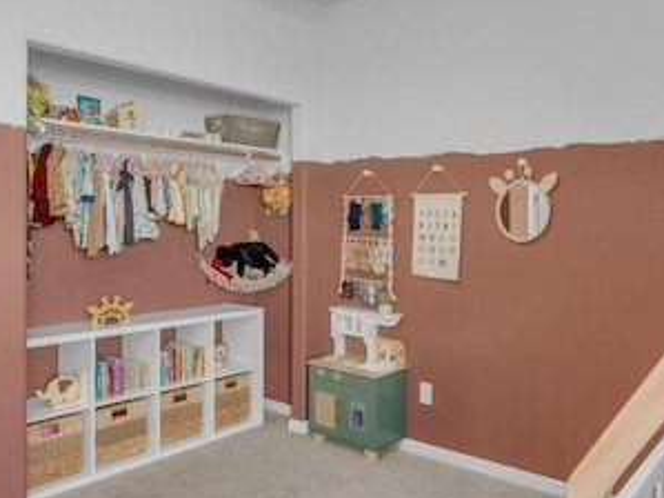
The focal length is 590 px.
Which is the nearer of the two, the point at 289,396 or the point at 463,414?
the point at 463,414

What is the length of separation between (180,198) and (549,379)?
2.26 meters

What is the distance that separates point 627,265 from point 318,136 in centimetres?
204

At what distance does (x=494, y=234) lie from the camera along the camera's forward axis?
9.71ft

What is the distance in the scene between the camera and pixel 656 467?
1104mm

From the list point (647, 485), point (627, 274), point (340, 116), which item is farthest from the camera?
point (340, 116)

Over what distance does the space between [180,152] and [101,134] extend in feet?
1.72

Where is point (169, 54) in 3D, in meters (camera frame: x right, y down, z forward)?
(-0.78, -0.97, 3.02)

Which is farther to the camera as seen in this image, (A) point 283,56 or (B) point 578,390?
(A) point 283,56

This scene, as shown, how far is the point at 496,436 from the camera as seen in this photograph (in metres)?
2.98

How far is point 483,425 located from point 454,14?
220 centimetres

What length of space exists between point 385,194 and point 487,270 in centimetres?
79

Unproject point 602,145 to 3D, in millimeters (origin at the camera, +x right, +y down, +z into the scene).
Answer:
(1263, -479, 2566)

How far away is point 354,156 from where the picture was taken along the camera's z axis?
360cm

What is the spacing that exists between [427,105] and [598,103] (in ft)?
3.16

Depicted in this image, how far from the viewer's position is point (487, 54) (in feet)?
9.73

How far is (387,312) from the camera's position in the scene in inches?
134

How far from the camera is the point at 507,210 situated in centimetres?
290

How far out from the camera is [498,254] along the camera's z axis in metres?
2.94

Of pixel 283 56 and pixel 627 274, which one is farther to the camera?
pixel 283 56

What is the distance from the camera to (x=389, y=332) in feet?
11.3

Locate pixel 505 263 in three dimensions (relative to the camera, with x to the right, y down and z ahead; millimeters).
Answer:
(902, 72, 2914)

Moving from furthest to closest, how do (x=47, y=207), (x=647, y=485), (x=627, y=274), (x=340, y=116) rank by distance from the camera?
1. (x=340, y=116)
2. (x=47, y=207)
3. (x=627, y=274)
4. (x=647, y=485)
